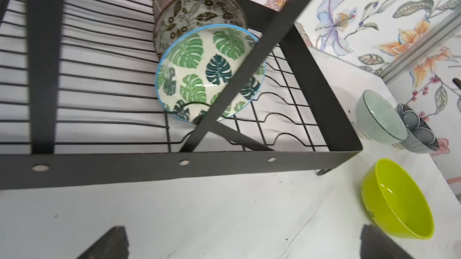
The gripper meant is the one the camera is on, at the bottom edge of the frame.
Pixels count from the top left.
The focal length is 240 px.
(1) What is the two-direction offset between the gripper axis and the dish rack located at (36, 108) (centimeters)? Answer in a sentence.
Solution: The gripper is lined up with the dish rack located at (36, 108) once it moves 10.5 centimeters left and 3.0 centimeters up.
(2) Quick one: lateral offset from the jaws to the lime green bowl located at (388, 213) (centimeters)? Answer in a sentence.
Solution: The side-to-side move that centers the gripper on the lime green bowl located at (388, 213) is 19.9 centimeters right.
(3) you're the gripper. is the patterned bowl located at (201, 60) less than 11 centimeters from your fingertips? (Y/N)
Solution: N
